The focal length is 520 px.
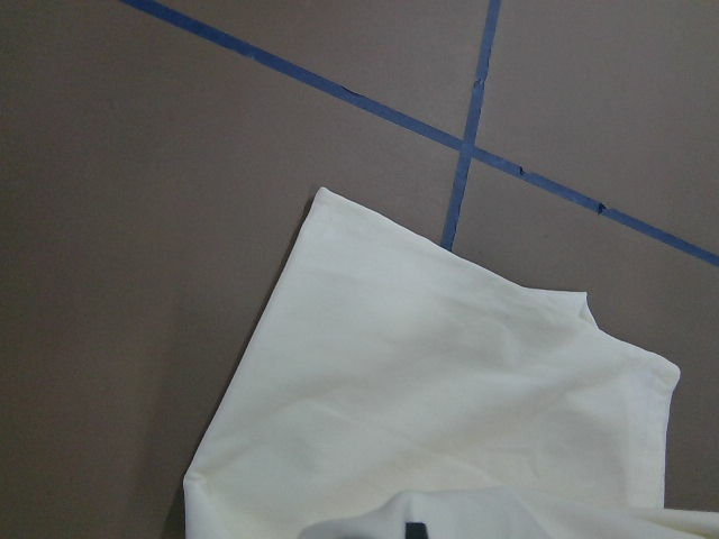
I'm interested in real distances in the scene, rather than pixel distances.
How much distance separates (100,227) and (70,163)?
1.60 inches

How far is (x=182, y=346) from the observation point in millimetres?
296

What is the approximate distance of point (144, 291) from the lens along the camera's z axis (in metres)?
0.295

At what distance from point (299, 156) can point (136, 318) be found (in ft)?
0.466

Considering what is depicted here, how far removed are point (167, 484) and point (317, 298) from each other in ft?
0.433

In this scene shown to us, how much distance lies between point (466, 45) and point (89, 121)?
27.9 cm

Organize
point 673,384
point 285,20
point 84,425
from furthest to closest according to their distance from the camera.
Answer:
point 673,384
point 285,20
point 84,425

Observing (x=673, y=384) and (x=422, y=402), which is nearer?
(x=422, y=402)

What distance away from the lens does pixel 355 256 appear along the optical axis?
339mm

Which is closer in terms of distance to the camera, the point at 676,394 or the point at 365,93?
the point at 365,93

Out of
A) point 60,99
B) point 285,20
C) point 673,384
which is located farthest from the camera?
point 673,384

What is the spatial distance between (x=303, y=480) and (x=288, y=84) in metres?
0.250

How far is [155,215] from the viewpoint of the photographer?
1.002 feet

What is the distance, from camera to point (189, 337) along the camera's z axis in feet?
0.979

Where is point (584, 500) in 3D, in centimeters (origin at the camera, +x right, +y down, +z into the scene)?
(15.5, 15.8, 36.0)

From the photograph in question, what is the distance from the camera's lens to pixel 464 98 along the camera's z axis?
15.69 inches

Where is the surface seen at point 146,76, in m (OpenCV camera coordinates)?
(-0.131, -0.120, 0.320)

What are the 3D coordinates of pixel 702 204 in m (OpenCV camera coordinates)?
(0.307, -0.061, 0.467)

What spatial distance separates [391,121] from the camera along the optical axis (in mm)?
371

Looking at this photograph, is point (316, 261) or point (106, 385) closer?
point (106, 385)

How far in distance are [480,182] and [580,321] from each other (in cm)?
12.8

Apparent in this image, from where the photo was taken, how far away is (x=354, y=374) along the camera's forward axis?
32.4 centimetres

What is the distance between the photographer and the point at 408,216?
36.1 centimetres
